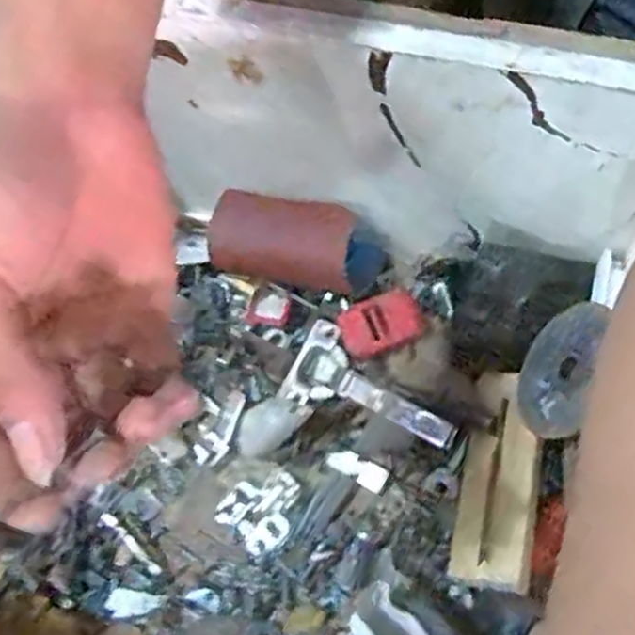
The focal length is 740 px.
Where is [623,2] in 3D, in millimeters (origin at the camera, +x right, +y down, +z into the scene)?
(169, -175, 385)

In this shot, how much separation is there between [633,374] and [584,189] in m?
0.193

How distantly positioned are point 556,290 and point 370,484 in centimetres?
17.7

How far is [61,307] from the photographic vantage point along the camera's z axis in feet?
0.881

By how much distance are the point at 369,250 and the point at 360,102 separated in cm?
14.5

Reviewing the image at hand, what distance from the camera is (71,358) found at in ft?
0.877

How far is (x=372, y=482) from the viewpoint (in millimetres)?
495

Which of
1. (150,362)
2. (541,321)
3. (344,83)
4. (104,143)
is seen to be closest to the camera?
(104,143)

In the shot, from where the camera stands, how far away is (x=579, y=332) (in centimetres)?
43.1

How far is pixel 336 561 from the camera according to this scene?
47.6 cm

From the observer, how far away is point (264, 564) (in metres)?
0.483

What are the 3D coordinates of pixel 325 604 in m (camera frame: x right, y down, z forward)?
(0.006, 0.175, 0.465)

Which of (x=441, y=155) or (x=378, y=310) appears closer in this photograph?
(x=441, y=155)

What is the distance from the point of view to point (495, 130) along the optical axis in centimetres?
38.6

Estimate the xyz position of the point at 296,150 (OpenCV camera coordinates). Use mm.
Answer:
(-12, -100, 442)

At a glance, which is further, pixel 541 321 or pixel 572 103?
pixel 541 321

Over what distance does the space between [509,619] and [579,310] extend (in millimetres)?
181

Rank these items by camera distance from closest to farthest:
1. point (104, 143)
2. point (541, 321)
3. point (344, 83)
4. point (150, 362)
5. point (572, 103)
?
point (104, 143) → point (150, 362) → point (572, 103) → point (344, 83) → point (541, 321)

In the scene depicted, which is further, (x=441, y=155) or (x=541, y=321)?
(x=541, y=321)

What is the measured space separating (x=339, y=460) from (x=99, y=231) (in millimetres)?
293

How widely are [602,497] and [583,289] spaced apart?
26.3 centimetres

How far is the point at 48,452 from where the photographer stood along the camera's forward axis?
226 mm

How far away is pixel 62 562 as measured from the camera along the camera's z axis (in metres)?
0.493
